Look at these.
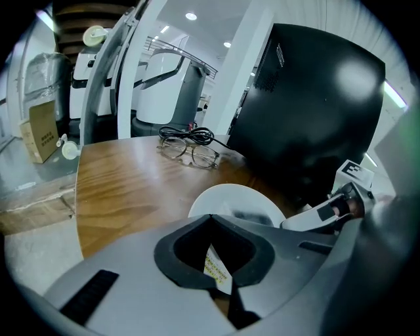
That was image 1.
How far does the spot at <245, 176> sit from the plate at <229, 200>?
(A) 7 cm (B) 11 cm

(B) 11 cm

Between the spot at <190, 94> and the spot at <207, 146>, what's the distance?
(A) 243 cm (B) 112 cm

(B) 112 cm

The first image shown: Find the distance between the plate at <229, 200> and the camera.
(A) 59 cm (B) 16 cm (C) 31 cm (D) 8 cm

(B) 16 cm

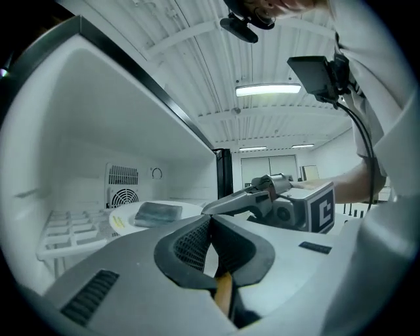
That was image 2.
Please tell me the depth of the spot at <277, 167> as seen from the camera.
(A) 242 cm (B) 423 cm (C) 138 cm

(B) 423 cm

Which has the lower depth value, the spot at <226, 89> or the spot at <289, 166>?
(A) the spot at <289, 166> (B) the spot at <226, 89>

(B) the spot at <226, 89>

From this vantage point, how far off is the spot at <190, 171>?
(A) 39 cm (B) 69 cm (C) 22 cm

(A) 39 cm

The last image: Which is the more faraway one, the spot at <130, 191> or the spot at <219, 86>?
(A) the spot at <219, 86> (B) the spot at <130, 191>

(A) the spot at <219, 86>

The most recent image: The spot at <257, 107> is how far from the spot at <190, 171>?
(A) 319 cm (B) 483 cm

(A) 319 cm

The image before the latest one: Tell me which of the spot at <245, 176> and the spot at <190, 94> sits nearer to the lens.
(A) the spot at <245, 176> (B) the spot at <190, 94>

(A) the spot at <245, 176>

